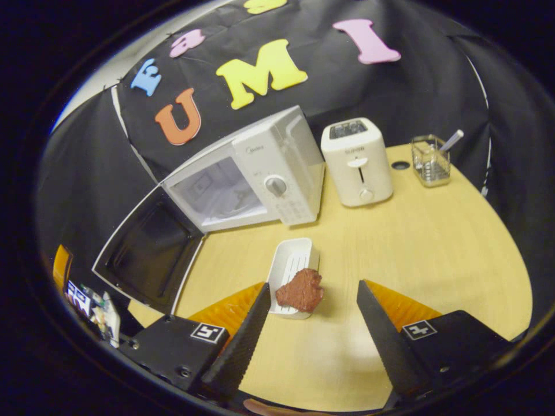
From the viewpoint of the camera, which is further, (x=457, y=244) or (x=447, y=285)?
(x=457, y=244)

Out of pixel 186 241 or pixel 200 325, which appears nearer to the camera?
pixel 200 325

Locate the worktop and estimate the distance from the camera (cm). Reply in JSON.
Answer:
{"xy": [425, 242], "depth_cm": 23.9}

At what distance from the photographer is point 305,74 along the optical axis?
553 millimetres

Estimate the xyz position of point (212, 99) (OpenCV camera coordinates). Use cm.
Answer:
(-33.0, -57.5, 70.0)

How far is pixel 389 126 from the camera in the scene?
1.942ft

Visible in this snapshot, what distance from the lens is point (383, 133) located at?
623mm

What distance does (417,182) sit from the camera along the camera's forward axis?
1.220 feet

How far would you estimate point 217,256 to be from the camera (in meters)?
0.484

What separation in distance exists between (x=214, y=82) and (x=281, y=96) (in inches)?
13.59

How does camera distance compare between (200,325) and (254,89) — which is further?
(254,89)

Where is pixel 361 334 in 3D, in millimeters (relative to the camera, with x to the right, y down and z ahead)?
(105, 195, 177)

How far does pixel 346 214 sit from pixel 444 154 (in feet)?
0.986

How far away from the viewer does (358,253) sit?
0.295m

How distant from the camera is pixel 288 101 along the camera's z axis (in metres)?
0.655

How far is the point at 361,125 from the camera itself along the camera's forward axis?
1.341 ft

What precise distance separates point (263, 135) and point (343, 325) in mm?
360

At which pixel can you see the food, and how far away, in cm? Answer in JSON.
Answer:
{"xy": [299, 290], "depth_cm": 19.7}

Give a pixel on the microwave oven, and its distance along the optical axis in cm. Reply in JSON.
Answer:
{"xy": [258, 173], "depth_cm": 35.1}

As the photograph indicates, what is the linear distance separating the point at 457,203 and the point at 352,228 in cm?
25.2
